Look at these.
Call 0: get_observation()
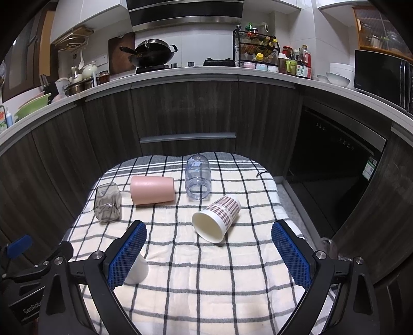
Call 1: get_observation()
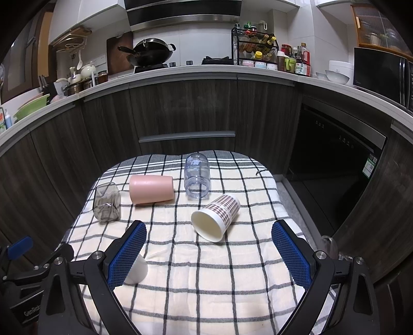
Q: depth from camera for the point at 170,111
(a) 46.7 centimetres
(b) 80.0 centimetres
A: b
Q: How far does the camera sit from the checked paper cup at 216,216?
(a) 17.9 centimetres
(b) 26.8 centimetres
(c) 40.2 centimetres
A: b
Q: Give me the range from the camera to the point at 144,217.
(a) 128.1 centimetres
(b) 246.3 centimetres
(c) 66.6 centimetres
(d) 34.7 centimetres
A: d
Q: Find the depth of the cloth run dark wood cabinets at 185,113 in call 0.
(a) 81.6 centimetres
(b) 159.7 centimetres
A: a
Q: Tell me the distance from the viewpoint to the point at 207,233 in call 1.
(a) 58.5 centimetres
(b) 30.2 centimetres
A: b
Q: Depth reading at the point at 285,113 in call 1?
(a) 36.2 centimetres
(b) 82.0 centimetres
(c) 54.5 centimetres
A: b
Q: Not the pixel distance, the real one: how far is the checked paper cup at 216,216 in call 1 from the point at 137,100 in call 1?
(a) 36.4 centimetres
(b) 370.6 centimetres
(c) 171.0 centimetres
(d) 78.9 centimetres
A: d
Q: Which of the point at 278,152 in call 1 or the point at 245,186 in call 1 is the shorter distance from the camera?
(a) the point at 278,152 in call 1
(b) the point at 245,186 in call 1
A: b
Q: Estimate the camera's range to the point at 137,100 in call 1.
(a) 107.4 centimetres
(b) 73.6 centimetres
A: b
